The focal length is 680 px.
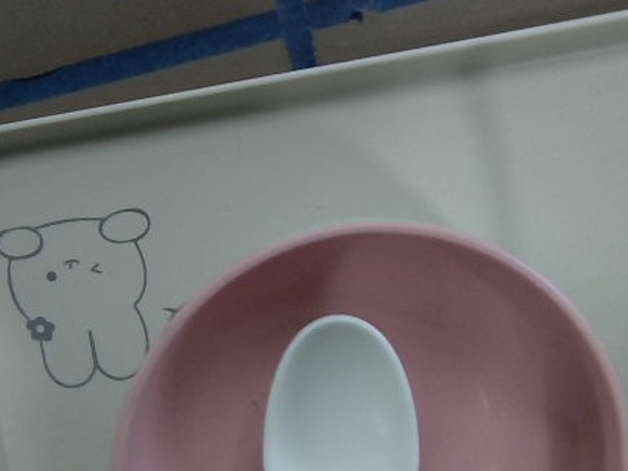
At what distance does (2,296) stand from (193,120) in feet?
0.326

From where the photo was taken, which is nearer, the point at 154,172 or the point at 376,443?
the point at 376,443

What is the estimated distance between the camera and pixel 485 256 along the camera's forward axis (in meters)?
0.173

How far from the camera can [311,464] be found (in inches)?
6.73

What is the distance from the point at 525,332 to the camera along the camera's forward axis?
19.4cm

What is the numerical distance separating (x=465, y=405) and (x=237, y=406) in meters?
0.073

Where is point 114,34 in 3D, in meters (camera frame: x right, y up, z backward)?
(-0.071, 0.072, -0.245)

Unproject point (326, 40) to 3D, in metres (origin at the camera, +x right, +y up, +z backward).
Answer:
(0.004, 0.068, -0.241)

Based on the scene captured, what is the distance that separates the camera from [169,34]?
0.244 m

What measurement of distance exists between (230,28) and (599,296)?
0.159m

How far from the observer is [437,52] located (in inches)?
9.06

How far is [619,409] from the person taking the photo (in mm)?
180

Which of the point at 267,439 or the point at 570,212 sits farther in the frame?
the point at 570,212

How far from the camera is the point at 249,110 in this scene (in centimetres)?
24.2

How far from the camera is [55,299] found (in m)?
0.253

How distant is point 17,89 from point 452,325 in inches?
6.92

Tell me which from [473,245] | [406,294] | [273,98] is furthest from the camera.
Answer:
[273,98]

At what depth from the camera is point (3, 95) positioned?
24.9cm

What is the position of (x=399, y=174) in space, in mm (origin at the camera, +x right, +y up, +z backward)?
(30, 21, -242)

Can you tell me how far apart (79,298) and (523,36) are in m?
0.181

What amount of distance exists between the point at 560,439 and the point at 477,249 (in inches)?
2.75

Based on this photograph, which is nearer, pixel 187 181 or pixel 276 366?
pixel 276 366

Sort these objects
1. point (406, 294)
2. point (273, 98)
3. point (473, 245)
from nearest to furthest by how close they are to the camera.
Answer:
point (473, 245) < point (406, 294) < point (273, 98)
